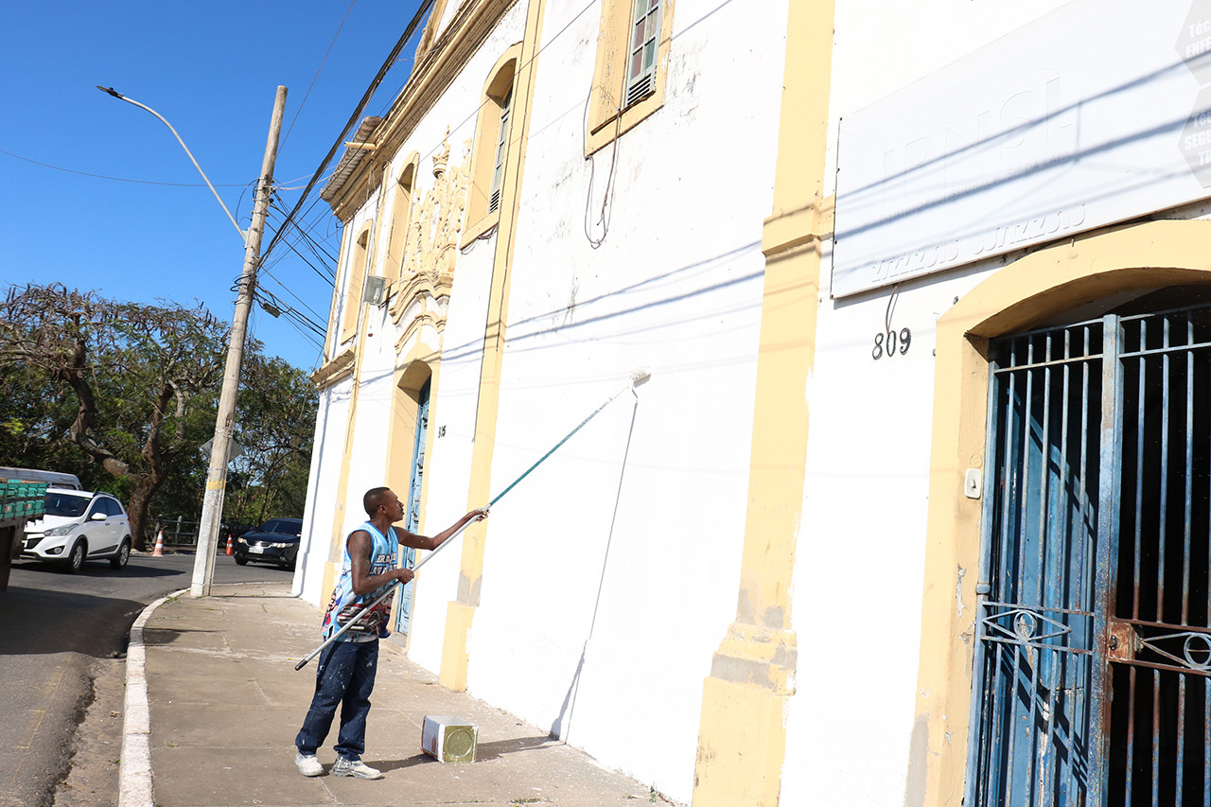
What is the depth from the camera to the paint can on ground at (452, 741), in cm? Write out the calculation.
Opposite edges: (421, 738), (477, 738)
Physical span across the view ≈ 34.6 cm
Apparent span = 477 - 421 = 56 px
Focal length ≈ 950 px
Depth = focal length · physical span / apparent span = 950 · 34.6 / 56 = 587.0 cm
